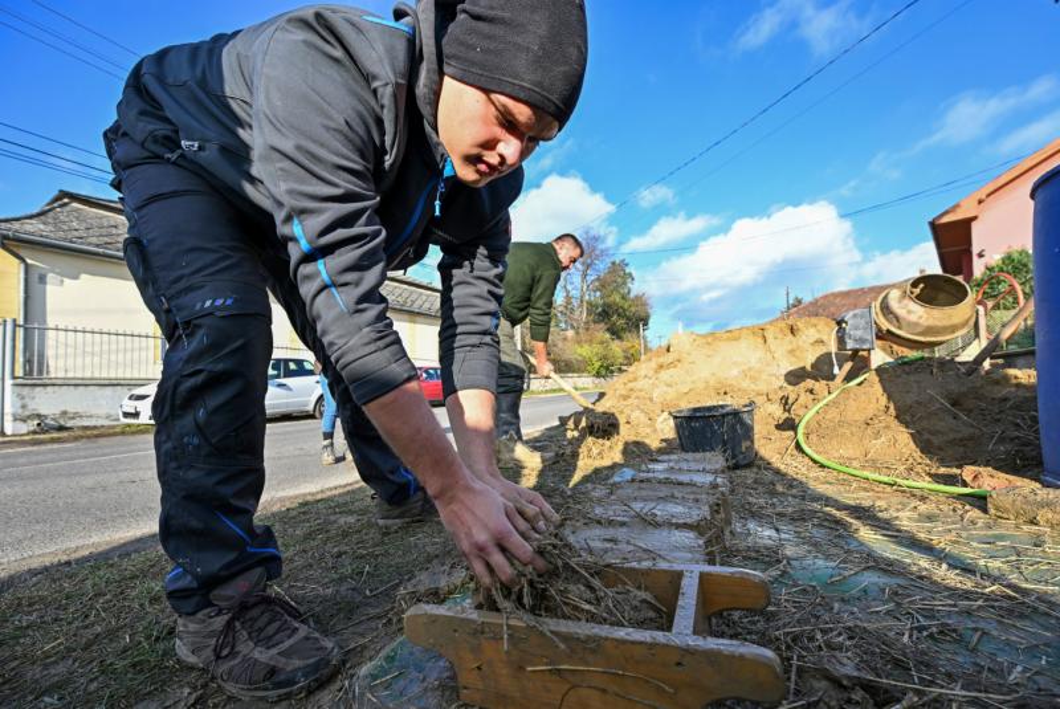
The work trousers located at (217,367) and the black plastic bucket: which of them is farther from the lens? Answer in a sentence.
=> Between the work trousers located at (217,367) and the black plastic bucket, the object deeper in the scene is the black plastic bucket.
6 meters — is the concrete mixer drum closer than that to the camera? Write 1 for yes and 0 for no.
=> 1
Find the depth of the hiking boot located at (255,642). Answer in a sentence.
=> From the viewpoint of this photo, the hiking boot located at (255,642) is 1.23 meters away.
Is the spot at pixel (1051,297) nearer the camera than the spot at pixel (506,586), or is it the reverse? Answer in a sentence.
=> Of the spot at pixel (506,586) and the spot at pixel (1051,297), the one nearer the lens is the spot at pixel (506,586).
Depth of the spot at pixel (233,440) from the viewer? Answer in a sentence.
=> From where the picture was taken, the spot at pixel (233,440) is about 1.26 meters away.
